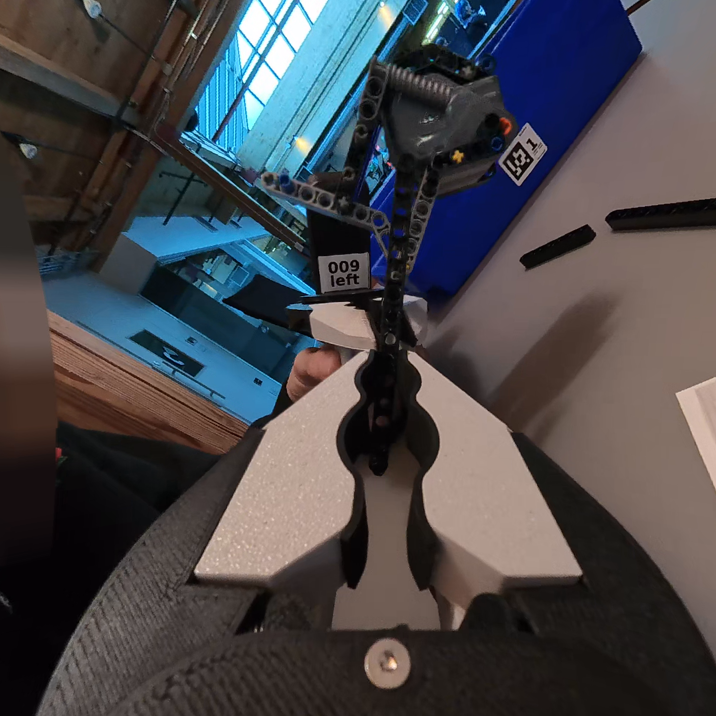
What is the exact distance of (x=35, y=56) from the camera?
328.5cm

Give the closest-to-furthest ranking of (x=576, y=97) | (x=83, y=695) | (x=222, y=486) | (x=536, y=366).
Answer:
(x=83, y=695) → (x=222, y=486) → (x=536, y=366) → (x=576, y=97)

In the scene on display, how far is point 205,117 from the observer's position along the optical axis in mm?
5398

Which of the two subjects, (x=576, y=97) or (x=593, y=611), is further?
(x=576, y=97)

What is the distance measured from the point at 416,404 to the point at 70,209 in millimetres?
5596

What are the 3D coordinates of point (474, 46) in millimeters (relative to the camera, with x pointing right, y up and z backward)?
(1362, 3478, -4668)

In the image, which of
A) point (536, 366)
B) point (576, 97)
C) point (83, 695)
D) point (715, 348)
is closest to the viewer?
point (83, 695)

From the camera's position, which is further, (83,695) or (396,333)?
(396,333)

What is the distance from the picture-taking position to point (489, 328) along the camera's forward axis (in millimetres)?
272

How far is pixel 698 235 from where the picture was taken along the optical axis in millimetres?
163

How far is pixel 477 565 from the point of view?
0.061m

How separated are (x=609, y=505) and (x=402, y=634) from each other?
4.22 inches

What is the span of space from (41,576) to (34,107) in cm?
472.9

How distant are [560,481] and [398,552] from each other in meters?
0.150

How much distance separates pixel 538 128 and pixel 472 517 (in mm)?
380

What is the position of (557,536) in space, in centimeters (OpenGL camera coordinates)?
(3.6, -3.2, -6.5)

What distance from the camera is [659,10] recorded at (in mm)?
376

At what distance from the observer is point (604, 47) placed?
33.7 cm

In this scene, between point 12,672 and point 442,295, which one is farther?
point 442,295

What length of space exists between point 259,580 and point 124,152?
5.735 meters

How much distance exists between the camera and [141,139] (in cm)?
470.2

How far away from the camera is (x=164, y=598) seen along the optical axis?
0.060m

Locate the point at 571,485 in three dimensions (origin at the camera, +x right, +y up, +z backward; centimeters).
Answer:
(4.4, -2.6, -7.4)
